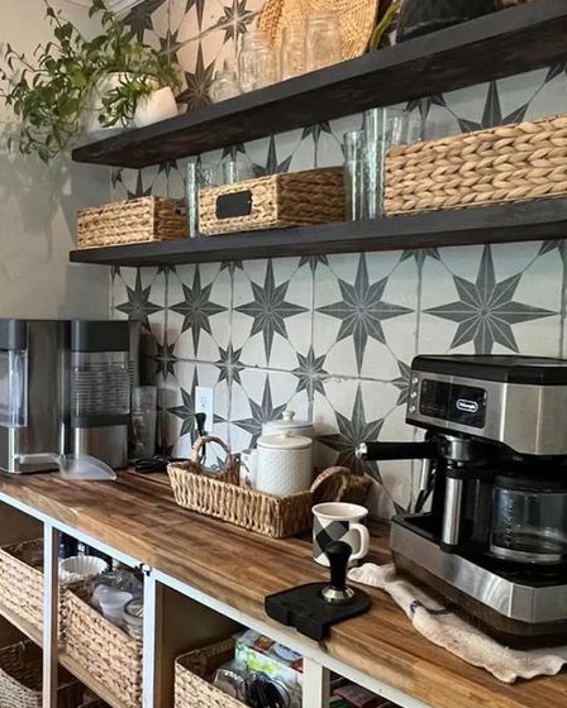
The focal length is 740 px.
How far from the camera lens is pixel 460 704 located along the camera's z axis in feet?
3.09

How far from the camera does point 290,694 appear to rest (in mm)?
1380

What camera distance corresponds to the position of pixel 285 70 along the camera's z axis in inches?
64.5

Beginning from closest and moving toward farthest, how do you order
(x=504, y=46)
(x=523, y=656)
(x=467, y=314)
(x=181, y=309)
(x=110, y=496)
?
(x=523, y=656), (x=504, y=46), (x=467, y=314), (x=110, y=496), (x=181, y=309)

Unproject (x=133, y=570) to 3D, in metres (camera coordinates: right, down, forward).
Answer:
(-0.40, 0.58, 1.94)

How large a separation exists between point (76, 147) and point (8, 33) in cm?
39

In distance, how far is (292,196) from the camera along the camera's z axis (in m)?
1.53

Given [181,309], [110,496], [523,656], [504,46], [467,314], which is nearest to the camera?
[523,656]

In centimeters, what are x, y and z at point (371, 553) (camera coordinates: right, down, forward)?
(17, 39, 145)

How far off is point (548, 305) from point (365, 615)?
2.13ft

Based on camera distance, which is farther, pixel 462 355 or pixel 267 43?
pixel 267 43

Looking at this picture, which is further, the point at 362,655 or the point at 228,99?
the point at 228,99

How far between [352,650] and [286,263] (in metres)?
1.05

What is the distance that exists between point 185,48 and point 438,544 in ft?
5.49

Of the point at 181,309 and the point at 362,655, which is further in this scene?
the point at 181,309

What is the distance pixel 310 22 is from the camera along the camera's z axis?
160 centimetres

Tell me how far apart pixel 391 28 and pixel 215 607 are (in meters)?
1.23

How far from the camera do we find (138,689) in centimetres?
157

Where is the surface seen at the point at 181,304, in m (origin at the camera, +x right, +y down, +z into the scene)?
(-0.31, -0.15, 2.22)

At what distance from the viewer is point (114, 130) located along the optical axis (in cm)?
210

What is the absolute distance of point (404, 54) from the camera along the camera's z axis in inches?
52.0

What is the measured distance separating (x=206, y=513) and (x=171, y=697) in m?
0.39

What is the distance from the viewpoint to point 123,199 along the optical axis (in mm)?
2462
